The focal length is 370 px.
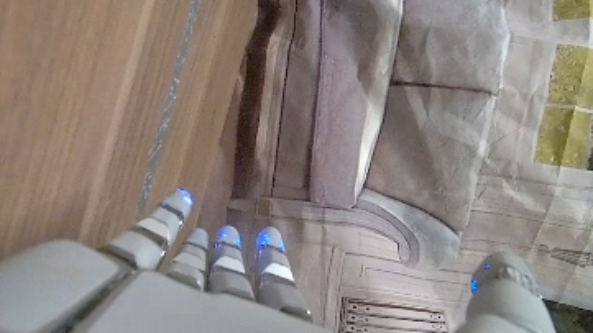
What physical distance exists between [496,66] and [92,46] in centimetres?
52.3

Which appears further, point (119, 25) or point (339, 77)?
point (339, 77)

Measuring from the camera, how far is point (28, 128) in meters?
0.134

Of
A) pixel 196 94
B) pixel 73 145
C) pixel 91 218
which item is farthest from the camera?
pixel 196 94

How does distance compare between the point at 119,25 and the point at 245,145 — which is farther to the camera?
the point at 245,145

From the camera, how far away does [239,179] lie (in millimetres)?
527

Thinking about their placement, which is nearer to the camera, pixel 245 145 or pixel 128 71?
pixel 128 71

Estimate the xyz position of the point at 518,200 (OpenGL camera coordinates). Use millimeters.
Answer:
(309, -48, -535)

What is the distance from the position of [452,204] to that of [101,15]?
0.506 meters

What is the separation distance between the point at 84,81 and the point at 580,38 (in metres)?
0.609

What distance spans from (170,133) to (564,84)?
51.8cm

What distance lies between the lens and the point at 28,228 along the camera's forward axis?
14.5cm

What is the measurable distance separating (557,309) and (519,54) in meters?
0.347

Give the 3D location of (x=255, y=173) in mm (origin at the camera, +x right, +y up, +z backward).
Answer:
(-60, -11, -524)

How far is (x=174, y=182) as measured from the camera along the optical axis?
0.340 m

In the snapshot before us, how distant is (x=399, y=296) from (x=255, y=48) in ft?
1.272

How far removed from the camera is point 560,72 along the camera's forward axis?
53.0 centimetres

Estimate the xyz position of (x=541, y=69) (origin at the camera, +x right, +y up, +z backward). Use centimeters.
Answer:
(32.7, 11.6, -53.3)

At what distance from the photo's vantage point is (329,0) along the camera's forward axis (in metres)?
0.556

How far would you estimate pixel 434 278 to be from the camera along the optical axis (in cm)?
55.3

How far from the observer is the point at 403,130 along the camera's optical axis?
557mm

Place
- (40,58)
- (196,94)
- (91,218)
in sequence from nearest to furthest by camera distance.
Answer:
(40,58), (91,218), (196,94)

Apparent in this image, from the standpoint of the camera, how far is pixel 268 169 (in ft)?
1.719
